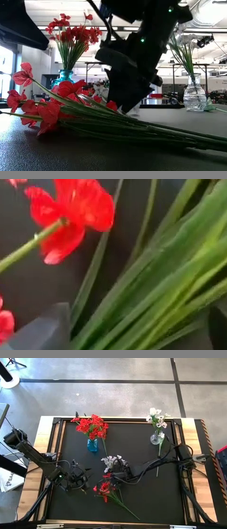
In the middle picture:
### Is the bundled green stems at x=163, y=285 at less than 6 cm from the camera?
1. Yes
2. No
2

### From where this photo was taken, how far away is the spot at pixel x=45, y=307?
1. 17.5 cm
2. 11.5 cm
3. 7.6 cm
2

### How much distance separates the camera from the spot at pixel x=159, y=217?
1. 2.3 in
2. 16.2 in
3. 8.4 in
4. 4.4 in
4

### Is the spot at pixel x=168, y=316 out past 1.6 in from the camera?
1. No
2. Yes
2

